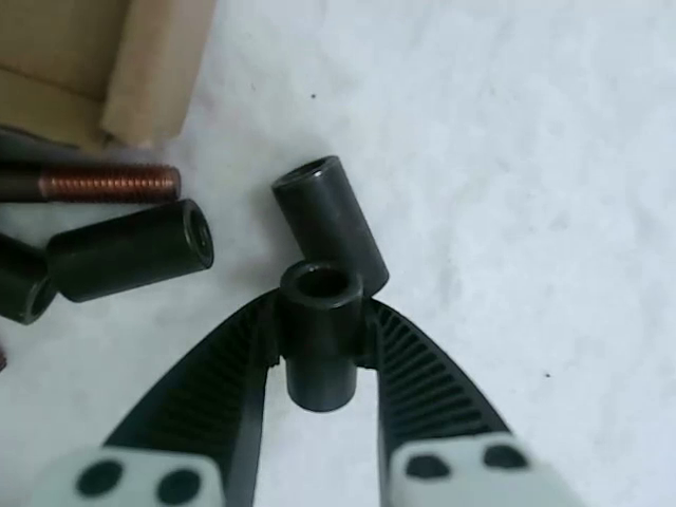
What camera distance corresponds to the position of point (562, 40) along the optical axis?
0.127 metres

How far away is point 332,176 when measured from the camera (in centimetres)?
12.3

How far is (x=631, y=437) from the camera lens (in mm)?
163

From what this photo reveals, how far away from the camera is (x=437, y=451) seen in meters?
0.080

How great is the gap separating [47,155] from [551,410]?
169 millimetres

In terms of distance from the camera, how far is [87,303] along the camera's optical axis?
0.136m

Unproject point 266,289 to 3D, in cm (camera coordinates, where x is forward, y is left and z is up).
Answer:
(13.9, 2.3, -1.1)

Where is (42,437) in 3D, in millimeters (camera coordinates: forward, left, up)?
(146, 92, -56)

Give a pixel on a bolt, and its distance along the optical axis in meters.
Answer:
(107, 181), 0.121 meters

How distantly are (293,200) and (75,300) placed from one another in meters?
0.062

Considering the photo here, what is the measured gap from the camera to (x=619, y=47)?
0.422ft

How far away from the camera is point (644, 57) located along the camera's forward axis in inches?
5.18

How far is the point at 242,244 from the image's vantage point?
0.444 ft

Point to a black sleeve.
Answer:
(316, 363)

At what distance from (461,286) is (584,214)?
0.042 meters

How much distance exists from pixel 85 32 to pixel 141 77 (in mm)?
37
